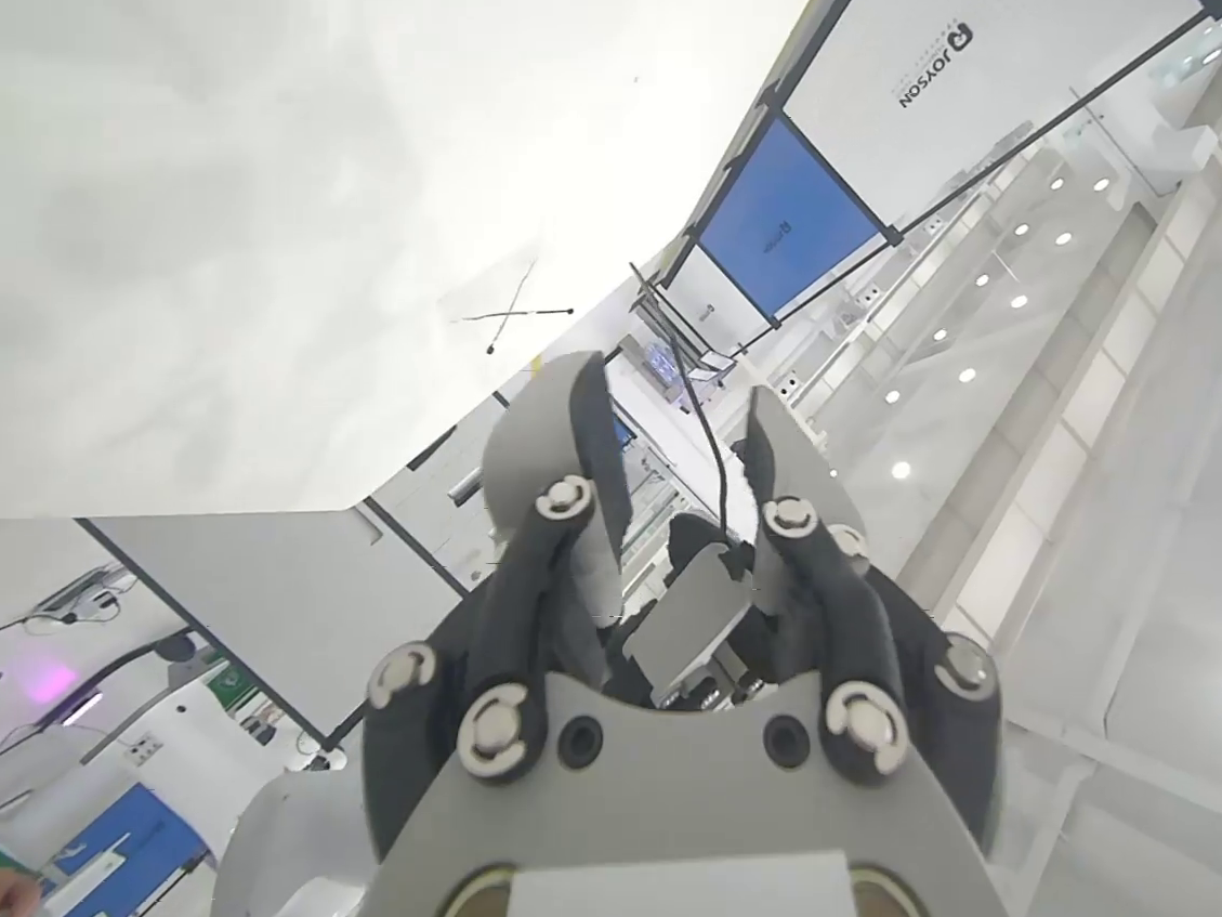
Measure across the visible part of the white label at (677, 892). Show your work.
True span ≈ 3.2 cm
Opposite edges: (512, 892), (850, 892)
Apparent span = 850 - 512 = 338 px
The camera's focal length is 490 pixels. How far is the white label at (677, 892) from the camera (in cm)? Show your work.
Depth = focal length * true span / apparent span = 490 * 3.2 / 338 = 4.6 cm
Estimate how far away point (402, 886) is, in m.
0.05
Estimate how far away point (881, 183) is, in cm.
231.4
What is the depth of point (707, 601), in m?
0.14
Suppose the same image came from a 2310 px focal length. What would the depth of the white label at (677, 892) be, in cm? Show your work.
Depth = focal length * true span / apparent span = 2310 * 3.2 / 338 = 21.9 cm
